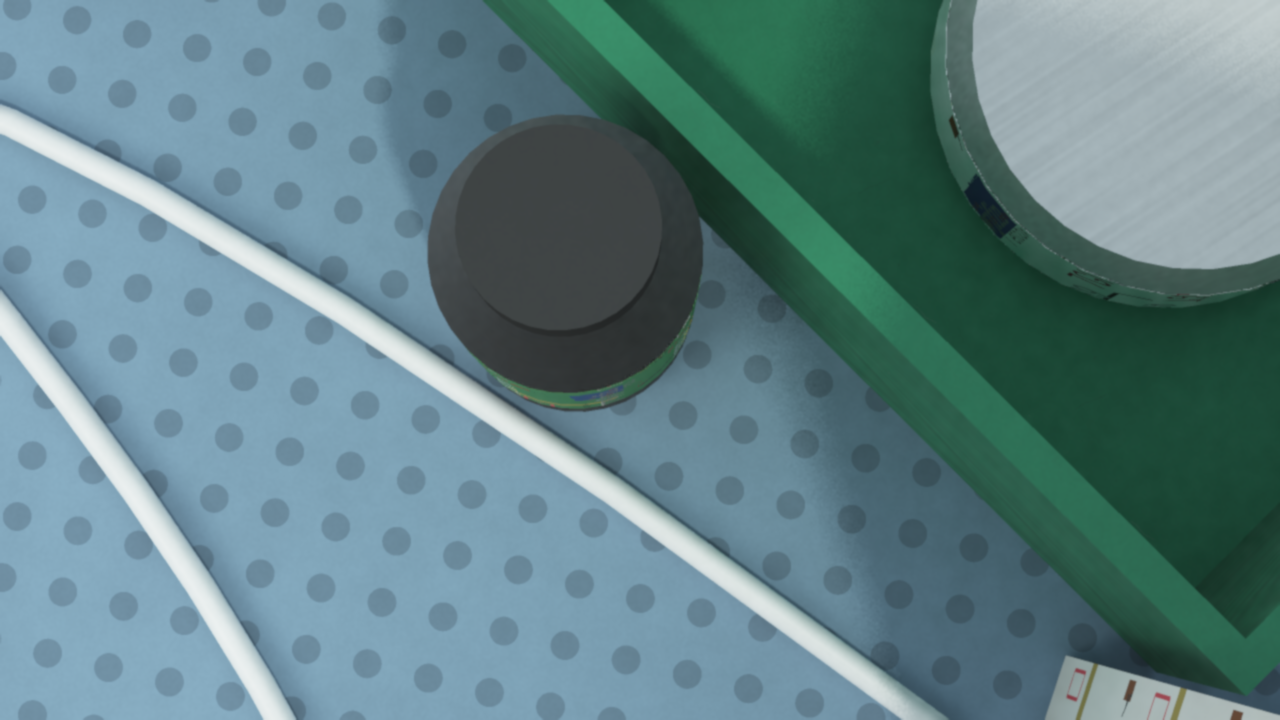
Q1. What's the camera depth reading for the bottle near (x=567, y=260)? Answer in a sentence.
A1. It's 39.3 cm away.

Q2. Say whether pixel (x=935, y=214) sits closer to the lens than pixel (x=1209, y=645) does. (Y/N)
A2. N

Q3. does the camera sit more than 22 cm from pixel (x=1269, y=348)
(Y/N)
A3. Y

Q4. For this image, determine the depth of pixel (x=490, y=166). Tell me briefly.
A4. Close to 39.4 cm.

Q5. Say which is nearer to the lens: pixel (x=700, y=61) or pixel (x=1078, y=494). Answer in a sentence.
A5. It's pixel (x=1078, y=494).

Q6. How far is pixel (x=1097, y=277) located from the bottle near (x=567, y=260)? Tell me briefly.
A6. Straight line: 12.0 cm.

